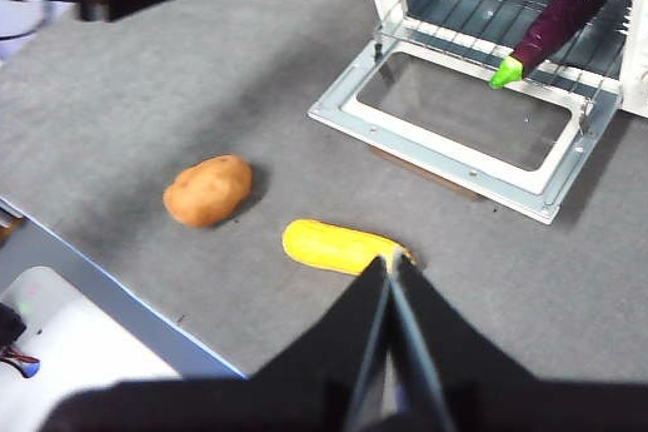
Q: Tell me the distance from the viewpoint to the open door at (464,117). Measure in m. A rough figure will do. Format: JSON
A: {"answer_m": 0.64}
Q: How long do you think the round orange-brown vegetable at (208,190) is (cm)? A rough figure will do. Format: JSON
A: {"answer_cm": 9}
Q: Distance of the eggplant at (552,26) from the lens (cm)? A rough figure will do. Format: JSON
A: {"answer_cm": 53}
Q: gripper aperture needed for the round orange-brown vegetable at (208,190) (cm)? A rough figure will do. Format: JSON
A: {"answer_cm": 6}
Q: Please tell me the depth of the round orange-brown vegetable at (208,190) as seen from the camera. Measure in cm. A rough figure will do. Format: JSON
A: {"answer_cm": 58}
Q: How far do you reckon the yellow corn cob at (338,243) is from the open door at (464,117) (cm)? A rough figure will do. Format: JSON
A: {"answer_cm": 21}
